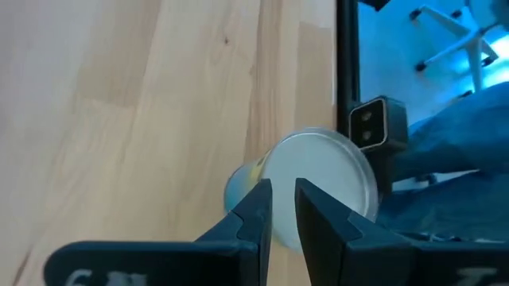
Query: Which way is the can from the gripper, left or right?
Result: right
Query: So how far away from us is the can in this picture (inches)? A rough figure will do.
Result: 5
